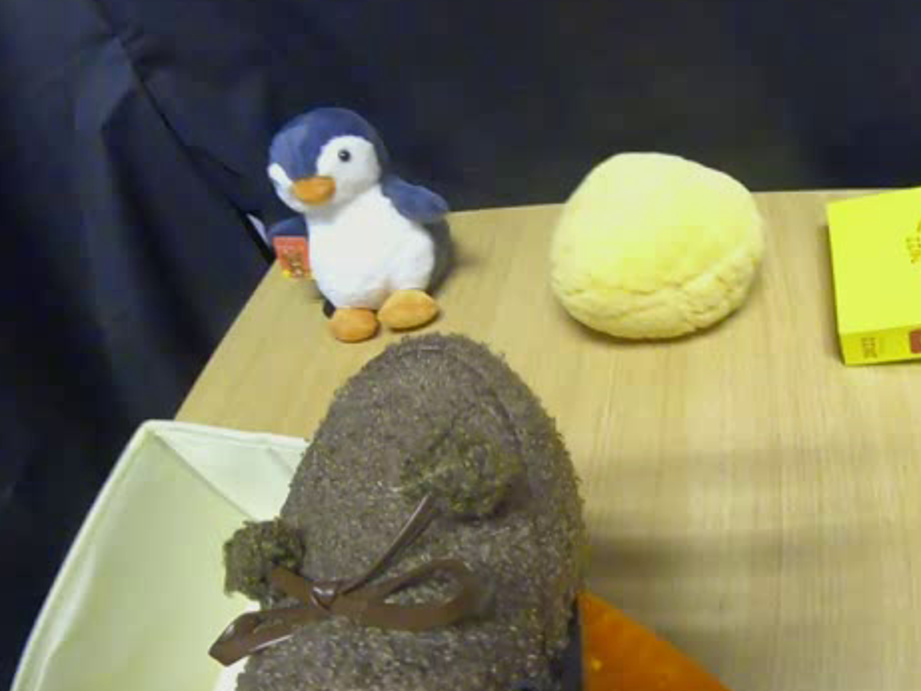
Operator: If the goal is to get the round yellow cushion at pixel (656,244) farther from the photo's vertical midline, should I tap its right or left side?
Robot: left
Operator: Is more or less of the round yellow cushion at pixel (656,244) found on the photo's right half than on its left half?
Robot: more
Operator: If an object at the centre and the open cream storage box at pixel (128,624) were listed from left to right, would the open cream storage box at pixel (128,624) be listed before or after the centre object?
Robot: before
